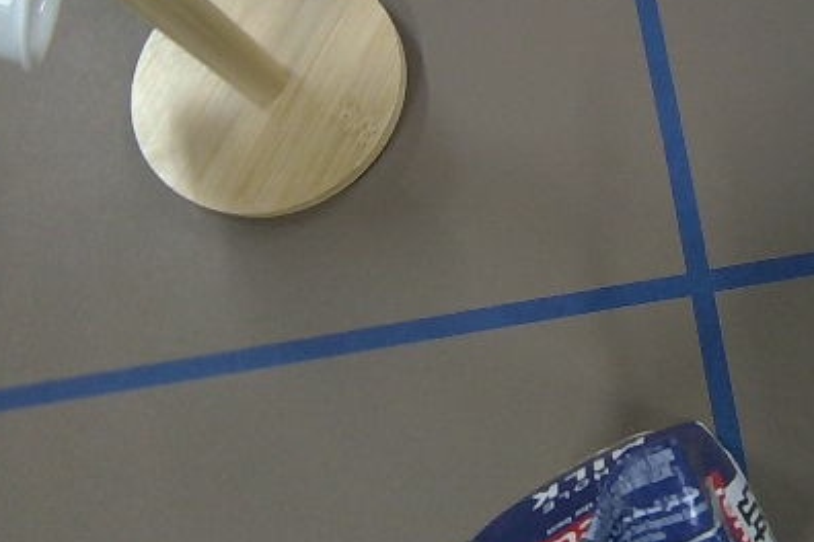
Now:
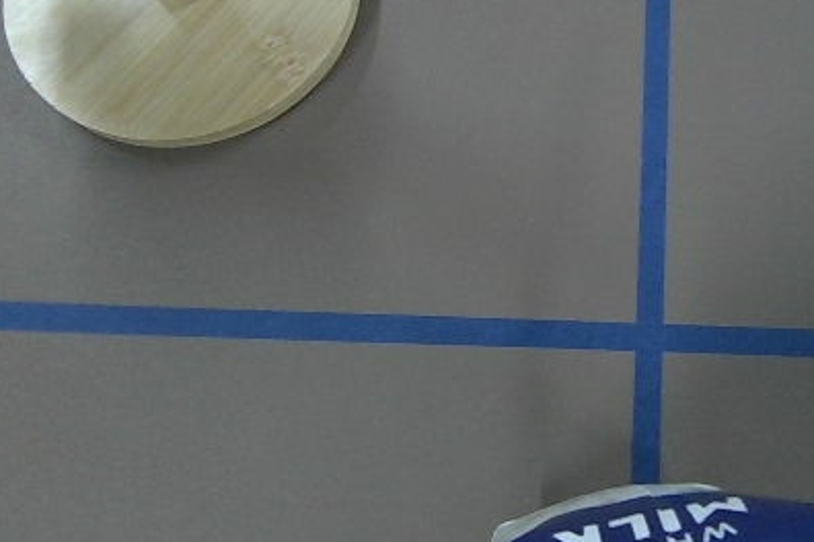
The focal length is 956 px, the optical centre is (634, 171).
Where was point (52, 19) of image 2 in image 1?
[174, 134]
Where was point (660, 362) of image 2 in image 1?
[713, 300]
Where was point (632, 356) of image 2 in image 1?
[688, 300]
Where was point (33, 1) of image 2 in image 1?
[156, 123]
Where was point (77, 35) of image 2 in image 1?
[196, 142]
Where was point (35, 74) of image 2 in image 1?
[173, 179]
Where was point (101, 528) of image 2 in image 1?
[307, 518]
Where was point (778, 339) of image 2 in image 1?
[804, 262]
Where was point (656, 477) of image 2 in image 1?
[728, 392]
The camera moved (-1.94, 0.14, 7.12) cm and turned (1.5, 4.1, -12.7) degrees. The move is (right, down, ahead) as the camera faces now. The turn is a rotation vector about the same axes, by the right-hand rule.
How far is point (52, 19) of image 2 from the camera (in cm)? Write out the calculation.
In image 1: (174, 134)
Lens distortion: small
Without the rotation = (174, 134) rotated by (-1.5, -4.1, 12.7) degrees = (106, 46)
Disparity in x = 106 - 52 = 54 px
Pixels from centre = 106 - 634 = -528 px
Depth = (focal length · move right - pixels from centre · move ahead) / disparity = (956 · (-1.94) - (-528) · 7.12) / 54 = (-1854.64 - (-3759.36)) / 54 = 1904.72 / 54 = 35.3 cm
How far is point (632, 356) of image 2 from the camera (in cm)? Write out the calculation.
In image 1: (688, 300)
Lens distortion: small
Without the rotation = (688, 300) rotated by (-1.5, -4.1, 12.7) degrees = (588, 327)
Disparity in x = 588 - 632 = -44 px
Pixels from centre = 588 - 634 = -46 px
Depth = (focal length · move right - pixels from centre · move ahead) / disparity = (956 · (-1.94) - (-46) · 7.12) / (-44) = (-1854.64 - (-327.52)) / (-44) = -1527.12 / (-44) = 34.7 cm
